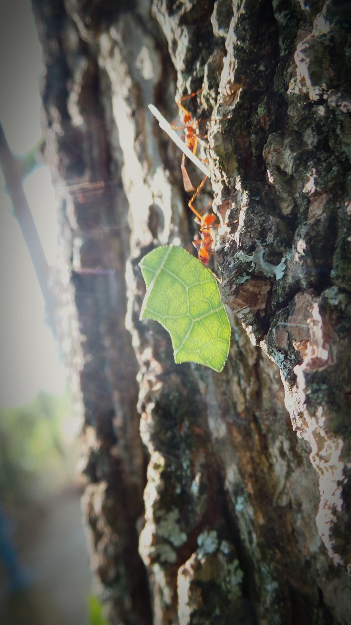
Q: From this photo, how wide is the thin twig at pixel x=178, y=140, in millimeters? Return JSON.
A: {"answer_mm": 1}
Q: please estimate depth for the thin twig at pixel x=178, y=140
[millimeters] Return JSON.
A: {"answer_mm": 51}
Q: Please estimate the real-world length of the green leaf fragment at pixel x=186, y=306, taking its longest visible dimension. [millimeters] Return JSON.
A: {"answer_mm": 17}
Q: Give me the width of the green leaf fragment at pixel x=186, y=306, please. [millimeters] Return JSON.
A: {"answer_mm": 10}
Q: How long is it, the thin twig at pixel x=178, y=140, in millimeters? Return JSON.
A: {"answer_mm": 12}
